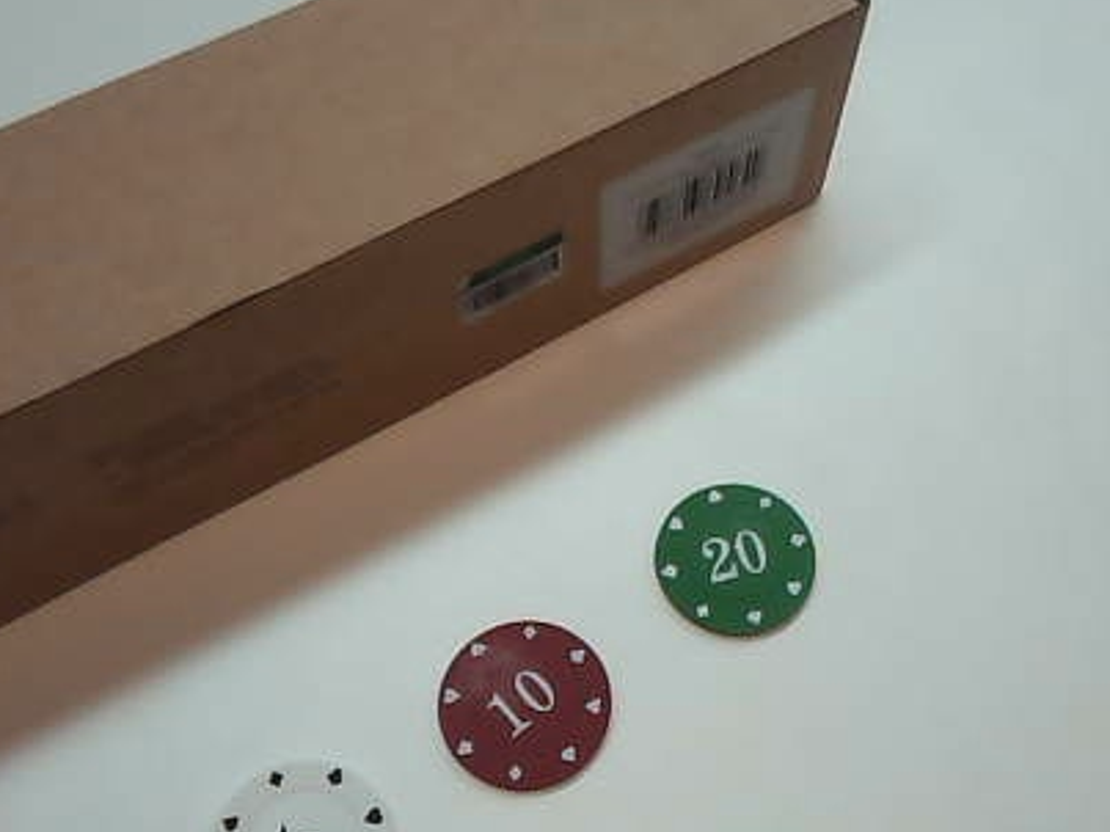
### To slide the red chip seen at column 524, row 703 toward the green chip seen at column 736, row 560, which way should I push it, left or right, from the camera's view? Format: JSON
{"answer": "right"}

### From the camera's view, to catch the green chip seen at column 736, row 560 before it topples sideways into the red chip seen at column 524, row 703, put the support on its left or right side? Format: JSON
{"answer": "left"}

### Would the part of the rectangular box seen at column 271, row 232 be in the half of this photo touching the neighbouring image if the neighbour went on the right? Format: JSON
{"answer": "no"}

